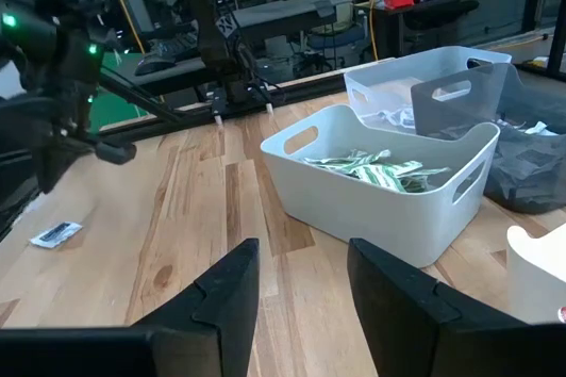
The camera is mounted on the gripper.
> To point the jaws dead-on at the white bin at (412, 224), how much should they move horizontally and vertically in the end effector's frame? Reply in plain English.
The sideways and vertical offset from the gripper's axis to the white bin at (412, 224) is 0.093 m to the right and 0.059 m down.
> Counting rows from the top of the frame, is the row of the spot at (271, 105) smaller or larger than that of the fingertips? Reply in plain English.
The row number is smaller for the spot at (271, 105).
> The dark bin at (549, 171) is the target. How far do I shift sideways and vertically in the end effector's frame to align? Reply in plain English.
The in-plane displacement from the gripper axis to the dark bin at (549, 171) amounts to 0.238 m to the right and 0.036 m down.
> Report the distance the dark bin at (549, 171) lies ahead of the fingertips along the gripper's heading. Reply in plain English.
The fingertips would draw level with the dark bin at (549, 171) after a forward move of 0.201 m.
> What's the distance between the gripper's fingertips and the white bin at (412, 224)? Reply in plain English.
The white bin at (412, 224) sits 0.179 m from the gripper's fingertips.
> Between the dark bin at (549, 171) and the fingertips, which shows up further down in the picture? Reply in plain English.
The fingertips are further down in the picture.
